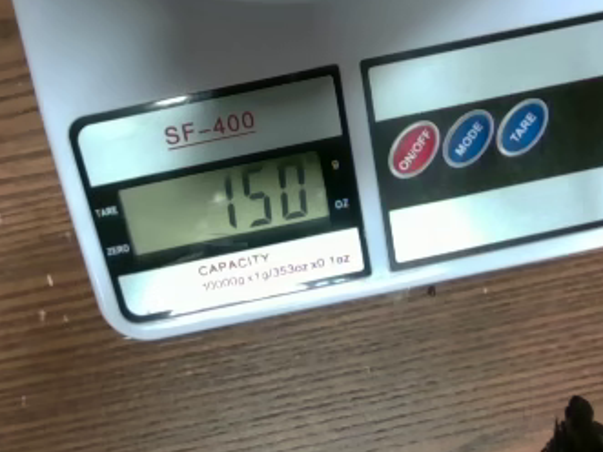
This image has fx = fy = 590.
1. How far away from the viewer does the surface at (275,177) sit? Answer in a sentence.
The camera is 15.2 cm from the surface at (275,177).
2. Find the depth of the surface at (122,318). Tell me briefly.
Roughly 15.8 cm from the viewpoint.
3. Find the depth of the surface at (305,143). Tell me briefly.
About 15.1 cm.
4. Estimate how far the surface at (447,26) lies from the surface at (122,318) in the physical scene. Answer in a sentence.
I get 11.2 cm.
